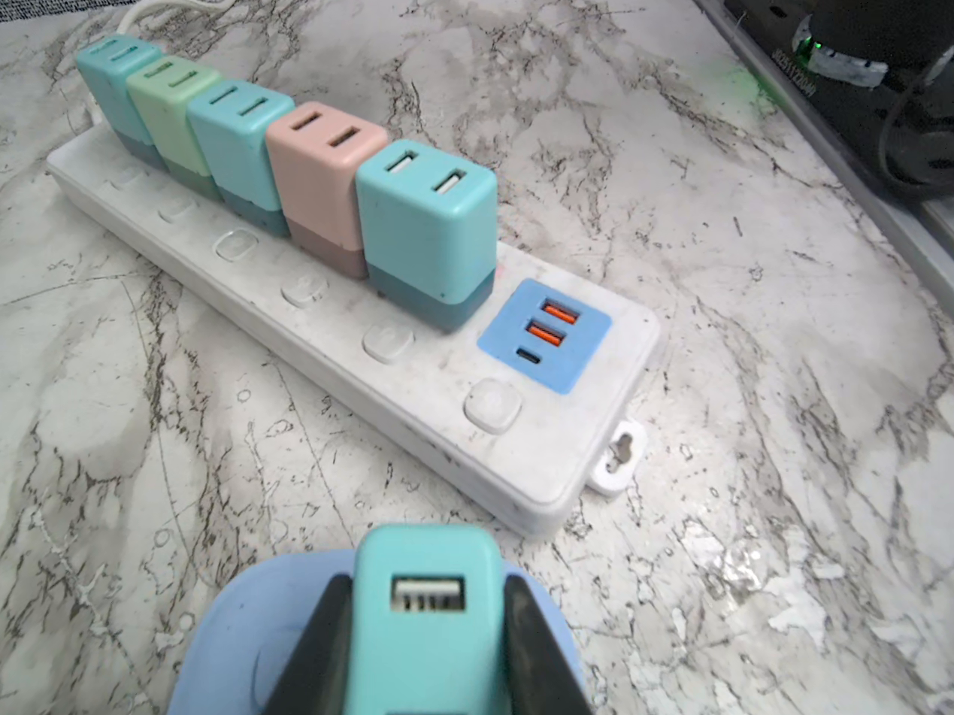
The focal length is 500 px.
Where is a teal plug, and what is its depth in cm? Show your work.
Location: (428, 703)
Opposite edges: (350, 641), (504, 641)
Span in pixels = 504 - 350 = 154 px
Real span ≈ 2.1 cm
Depth = focal length · real span / span in pixels = 500 · 2.1 / 154 = 6.8 cm
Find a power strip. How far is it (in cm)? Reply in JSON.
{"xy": [514, 440], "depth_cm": 13.8}
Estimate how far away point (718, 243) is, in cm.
21.3
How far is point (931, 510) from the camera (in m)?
0.147
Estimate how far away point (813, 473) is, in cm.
15.5
